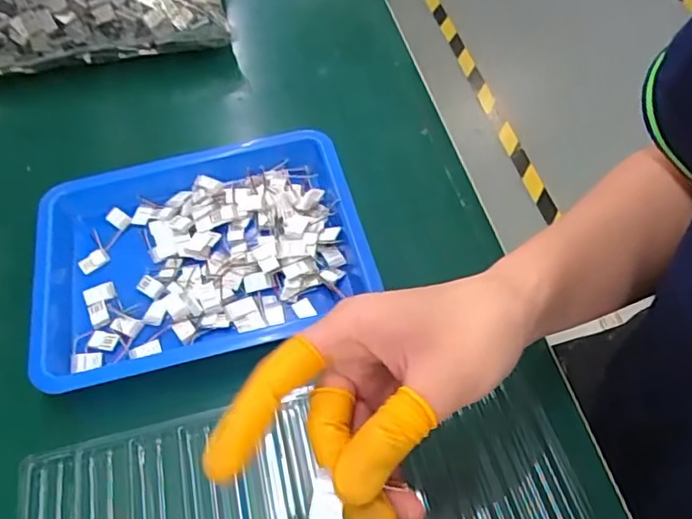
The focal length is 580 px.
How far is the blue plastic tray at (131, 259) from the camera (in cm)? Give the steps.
Opposite edges: (30, 313), (364, 230)
Real size ≈ 23.4 cm
Apparent size = √((364 - 30)² + (313 - 230)²) = 344 px
Depth = focal length · real size / apparent size = 580 · 23.4 / 344 = 39.5 cm
